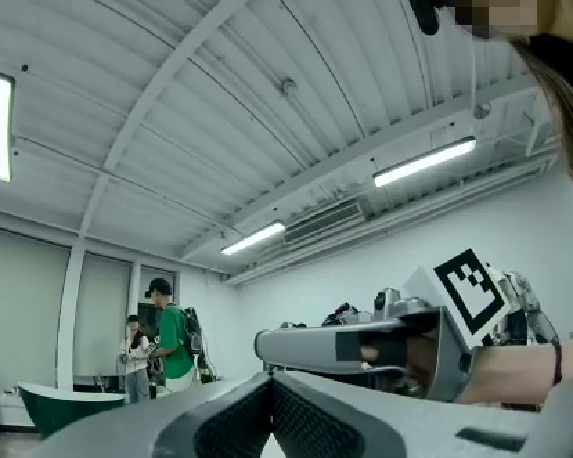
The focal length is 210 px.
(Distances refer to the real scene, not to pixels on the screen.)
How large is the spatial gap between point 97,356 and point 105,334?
349 millimetres

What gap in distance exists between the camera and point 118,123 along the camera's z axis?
146.3 cm

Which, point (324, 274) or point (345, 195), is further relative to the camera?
point (324, 274)

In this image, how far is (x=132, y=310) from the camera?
8.224 feet

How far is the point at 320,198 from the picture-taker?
115.65 inches

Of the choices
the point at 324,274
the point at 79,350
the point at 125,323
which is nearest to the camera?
the point at 79,350

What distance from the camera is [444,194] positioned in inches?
103.89

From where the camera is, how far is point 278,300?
386.0 centimetres

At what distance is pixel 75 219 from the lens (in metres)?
2.180

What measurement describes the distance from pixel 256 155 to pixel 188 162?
71.2 centimetres

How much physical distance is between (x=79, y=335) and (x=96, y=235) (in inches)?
57.58

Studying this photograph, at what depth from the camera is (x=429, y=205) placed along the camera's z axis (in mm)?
2737

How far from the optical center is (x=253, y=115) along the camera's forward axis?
1778mm

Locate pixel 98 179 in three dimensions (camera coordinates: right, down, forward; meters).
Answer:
(-1.908, -0.612, 1.710)

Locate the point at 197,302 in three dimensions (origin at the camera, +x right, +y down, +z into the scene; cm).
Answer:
(-167.6, 134.2, 350.9)

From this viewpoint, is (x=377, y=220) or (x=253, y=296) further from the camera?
(x=253, y=296)

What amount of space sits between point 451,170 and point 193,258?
4.484m

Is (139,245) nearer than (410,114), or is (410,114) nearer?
(410,114)

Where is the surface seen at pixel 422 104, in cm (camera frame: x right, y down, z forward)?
(134.2, -127.6, 181.6)

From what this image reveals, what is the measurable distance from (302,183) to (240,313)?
10.527 feet

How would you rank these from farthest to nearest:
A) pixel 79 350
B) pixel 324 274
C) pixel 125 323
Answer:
1. pixel 324 274
2. pixel 125 323
3. pixel 79 350

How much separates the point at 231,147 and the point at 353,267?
2.588 metres

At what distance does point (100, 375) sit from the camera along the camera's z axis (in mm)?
1758
